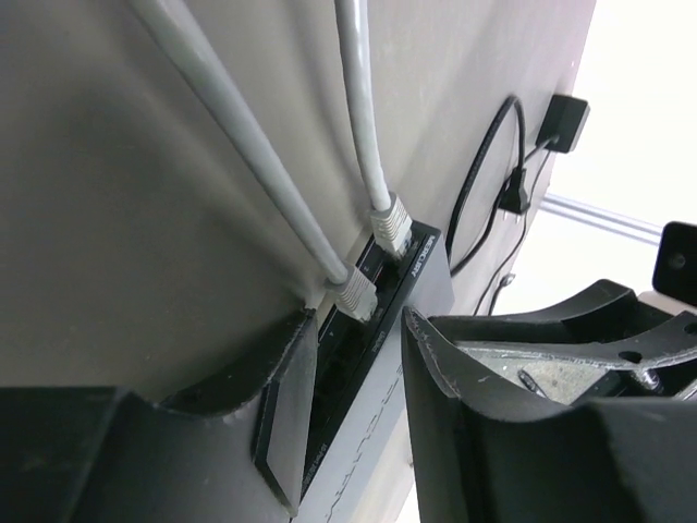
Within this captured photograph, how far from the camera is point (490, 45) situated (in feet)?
0.714

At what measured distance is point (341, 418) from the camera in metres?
0.154

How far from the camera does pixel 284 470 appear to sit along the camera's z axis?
0.288 feet

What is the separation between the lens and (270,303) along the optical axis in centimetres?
12.9

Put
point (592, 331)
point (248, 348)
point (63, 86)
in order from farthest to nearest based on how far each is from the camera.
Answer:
1. point (592, 331)
2. point (248, 348)
3. point (63, 86)

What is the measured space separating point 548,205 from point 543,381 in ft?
2.623

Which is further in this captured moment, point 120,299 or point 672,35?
point 672,35

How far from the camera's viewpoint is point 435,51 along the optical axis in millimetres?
163

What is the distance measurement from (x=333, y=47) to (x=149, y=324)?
81mm

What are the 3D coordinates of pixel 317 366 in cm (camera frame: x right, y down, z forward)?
(-1.4, 4.0, 16.1)

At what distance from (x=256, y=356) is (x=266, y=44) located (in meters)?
0.069

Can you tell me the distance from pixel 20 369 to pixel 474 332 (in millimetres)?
170

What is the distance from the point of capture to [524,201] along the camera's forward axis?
0.398 meters

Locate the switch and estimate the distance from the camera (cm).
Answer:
(408, 286), 16.6 cm

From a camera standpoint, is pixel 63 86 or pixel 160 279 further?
pixel 160 279

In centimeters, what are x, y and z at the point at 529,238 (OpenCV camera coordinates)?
(36.5, -5.0, 88.1)

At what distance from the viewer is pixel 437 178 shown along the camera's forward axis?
0.225 m

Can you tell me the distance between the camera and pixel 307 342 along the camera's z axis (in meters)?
0.120
